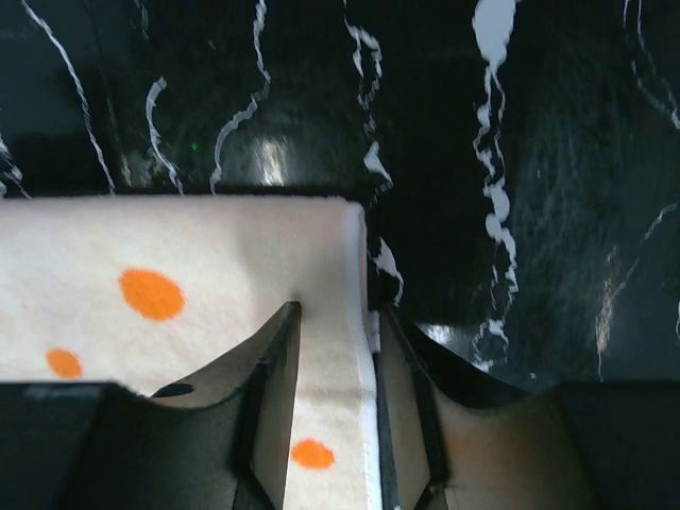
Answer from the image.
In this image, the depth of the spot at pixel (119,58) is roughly 5 inches.
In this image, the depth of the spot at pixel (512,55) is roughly 5 inches.
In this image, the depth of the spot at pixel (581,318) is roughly 5 inches.
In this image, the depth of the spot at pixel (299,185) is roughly 6 inches.
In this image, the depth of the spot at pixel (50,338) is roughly 7 inches.
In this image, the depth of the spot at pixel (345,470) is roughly 7 inches.
